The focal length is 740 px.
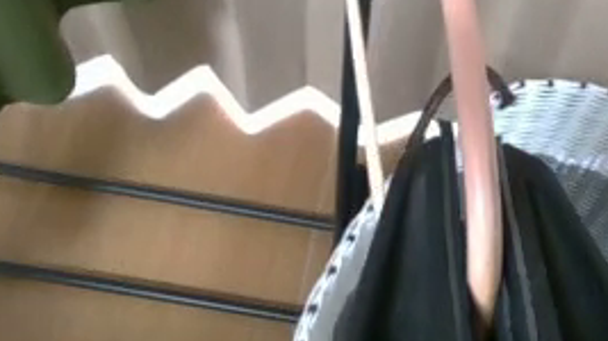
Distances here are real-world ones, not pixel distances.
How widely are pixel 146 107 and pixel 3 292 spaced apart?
13.66 inches

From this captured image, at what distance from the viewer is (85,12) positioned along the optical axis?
3.845 feet

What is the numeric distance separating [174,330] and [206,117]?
0.350 metres

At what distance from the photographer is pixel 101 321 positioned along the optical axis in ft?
3.550

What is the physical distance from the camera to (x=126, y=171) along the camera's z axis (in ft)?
3.901

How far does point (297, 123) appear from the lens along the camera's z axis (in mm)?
1222

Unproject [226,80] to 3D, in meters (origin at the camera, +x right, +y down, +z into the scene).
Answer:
(-0.122, -0.148, 1.267)

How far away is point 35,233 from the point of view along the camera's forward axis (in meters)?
1.147

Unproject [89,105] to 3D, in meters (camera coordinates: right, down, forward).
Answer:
(-0.332, -0.101, 1.244)

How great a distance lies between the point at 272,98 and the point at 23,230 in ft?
1.378

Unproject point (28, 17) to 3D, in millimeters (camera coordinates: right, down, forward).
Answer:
(-258, -146, 759)

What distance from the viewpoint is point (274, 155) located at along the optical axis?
1196 millimetres

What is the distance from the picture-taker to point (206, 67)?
1.277 metres

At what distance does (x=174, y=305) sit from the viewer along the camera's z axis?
1.089 m

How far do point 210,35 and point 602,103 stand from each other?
24.73 inches

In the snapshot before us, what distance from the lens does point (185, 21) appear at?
3.919ft
